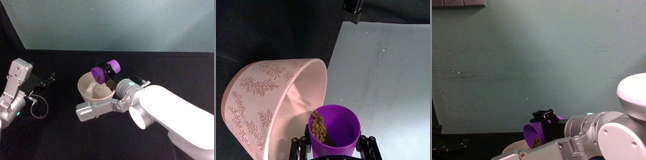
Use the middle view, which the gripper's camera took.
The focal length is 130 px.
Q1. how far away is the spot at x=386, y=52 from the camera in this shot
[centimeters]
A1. Close to 70.1 cm.

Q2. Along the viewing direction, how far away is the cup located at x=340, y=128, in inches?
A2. That's 6.4 in.

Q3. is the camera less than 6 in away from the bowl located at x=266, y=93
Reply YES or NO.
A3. YES

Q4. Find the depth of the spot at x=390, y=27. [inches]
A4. Close to 28.5 in.

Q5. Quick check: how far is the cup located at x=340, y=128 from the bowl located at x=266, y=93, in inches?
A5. The distance is about 3.9 in.

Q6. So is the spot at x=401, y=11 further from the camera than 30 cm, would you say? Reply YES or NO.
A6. YES

